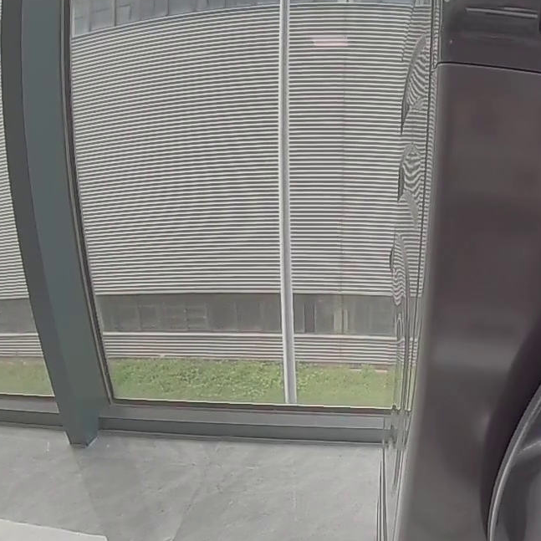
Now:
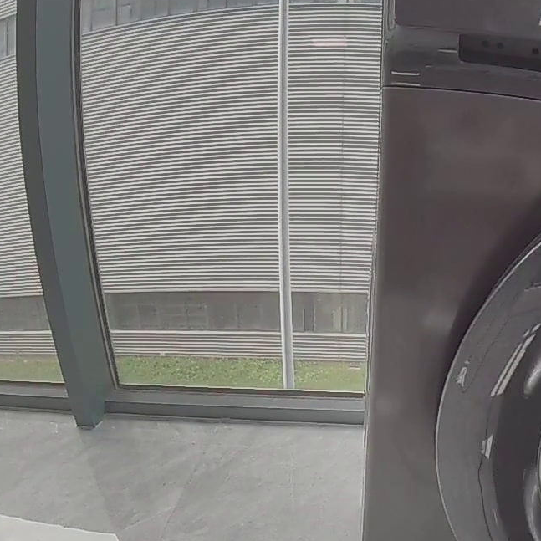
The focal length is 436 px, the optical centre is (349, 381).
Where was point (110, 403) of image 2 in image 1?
[104, 419]
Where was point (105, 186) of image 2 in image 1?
[100, 188]
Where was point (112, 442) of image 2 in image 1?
[107, 462]
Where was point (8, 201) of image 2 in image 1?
out of view
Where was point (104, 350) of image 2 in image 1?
[96, 360]
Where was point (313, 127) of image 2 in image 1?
[314, 127]
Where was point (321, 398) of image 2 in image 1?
[330, 415]
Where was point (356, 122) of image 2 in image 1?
[358, 122]
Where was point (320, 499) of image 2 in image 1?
[330, 528]
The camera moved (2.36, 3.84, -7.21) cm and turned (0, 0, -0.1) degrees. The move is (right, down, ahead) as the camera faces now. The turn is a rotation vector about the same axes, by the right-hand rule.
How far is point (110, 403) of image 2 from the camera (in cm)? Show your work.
Match in image 1: (104, 419)
Lens distortion: too large to triangulate
Depth by eye ≈ 117.3 cm
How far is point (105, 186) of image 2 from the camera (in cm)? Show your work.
Match in image 1: (100, 188)
Lens distortion: too large to triangulate
Depth by eye ≈ 96.3 cm
